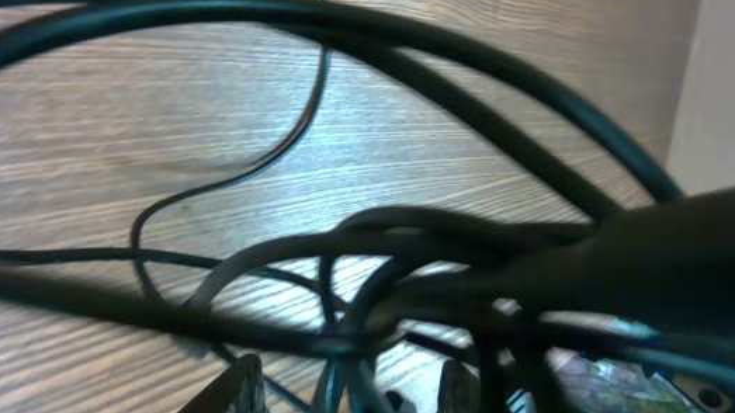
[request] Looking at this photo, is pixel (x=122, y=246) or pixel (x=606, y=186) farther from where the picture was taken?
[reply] pixel (x=606, y=186)
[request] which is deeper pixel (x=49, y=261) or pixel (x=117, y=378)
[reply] pixel (x=117, y=378)
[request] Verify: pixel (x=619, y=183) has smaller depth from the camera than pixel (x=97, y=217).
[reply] no
